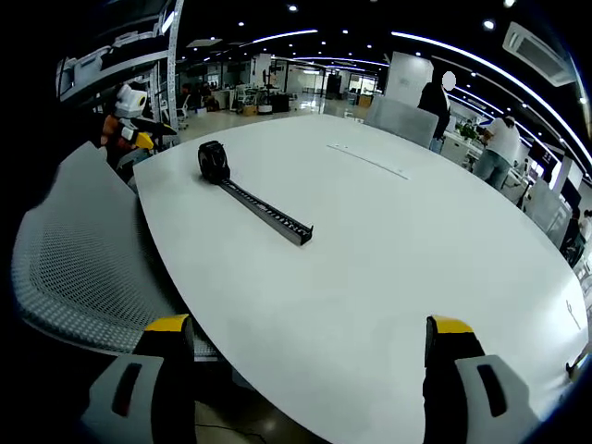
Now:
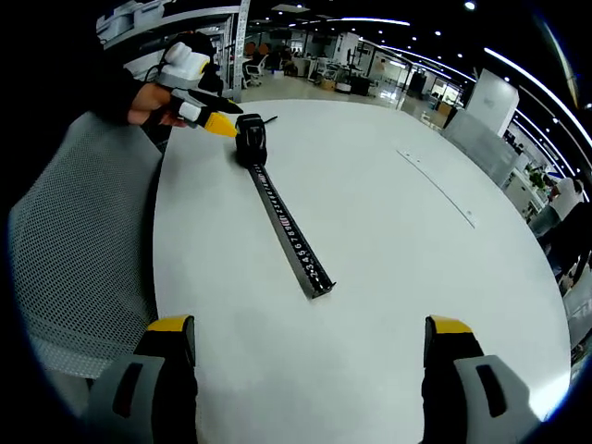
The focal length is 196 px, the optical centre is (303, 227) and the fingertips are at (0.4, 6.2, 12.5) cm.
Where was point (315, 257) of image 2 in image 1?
[292, 219]
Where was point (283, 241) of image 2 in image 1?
[265, 219]
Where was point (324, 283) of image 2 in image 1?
[305, 231]
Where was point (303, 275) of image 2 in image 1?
[289, 232]
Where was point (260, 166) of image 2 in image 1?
[227, 180]
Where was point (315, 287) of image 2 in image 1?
[300, 235]
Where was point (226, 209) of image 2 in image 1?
[213, 213]
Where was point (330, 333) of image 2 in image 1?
[323, 263]
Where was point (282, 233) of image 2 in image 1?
[263, 214]
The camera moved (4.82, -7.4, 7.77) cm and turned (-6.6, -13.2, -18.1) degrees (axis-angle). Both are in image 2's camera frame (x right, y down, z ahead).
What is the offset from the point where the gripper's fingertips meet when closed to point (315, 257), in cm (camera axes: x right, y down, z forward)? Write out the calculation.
In image 1: (292, 219)
Lens distortion: small
With the camera's turn undone = (292, 219) rotated by (6.6, 13.2, 18.1) degrees = (344, 200)
Shift in y = 200 - 257 = -57 px
Pixels from centre = 200 - 227 = -27 px
Depth = (focal length × move down - pixels from centre × move ahead) / shift = (196 × (-7.4) - (-27) × 7.77) / (-57) = (-1450.4 - (-209.79)) / (-57) = -1240.61 / (-57) = 21.8 cm
Right of the camera = (x - centre x) × depth / focal length = (315 - 303) × 21.8 / 196 = 1.3 cm
Down from the camera = (y - centre y) × depth / focal length = (257 - 227) × 21.8 / 196 = 3.3 cm
From the fingertips = (right, down, depth) - fingertips = (1.3, 3.3, 21.8) - (0.4, 6.2, 12.5) = (0.9, -2.9, 9.3) cm
Between the fingers? no
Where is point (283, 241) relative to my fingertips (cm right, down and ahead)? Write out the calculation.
In image 1: (265, 219)
Lens distortion: small
With the camera's turn undone = (265, 219) rotated by (6.6, 13.2, 18.1) degrees = (318, 192)
Shift in y = 192 - 241 = -49 px
Pixels from centre = 192 - 227 = -35 px
Depth = (focal length × move down - pixels from centre × move ahead) / shift = (196 × (-7.4) - (-35) × 7.77) / (-49) = (-1450.4 - (-271.95)) / (-49) = -1178.45 / (-49) = 24.1 cm
Right of the camera = (x - centre x) × depth / focal length = (283 - 303) × 24.1 / 196 = -2.5 cm
Down from the camera = (y - centre y) × depth / focal length = (241 - 227) × 24.1 / 196 = 1.7 cm
From the fingertips = (right, down, depth) - fingertips = (-2.5, 1.7, 24.1) - (0.4, 6.2, 12.5) = (-2.9, -4.5, 11.6) cm
Between the fingers? no
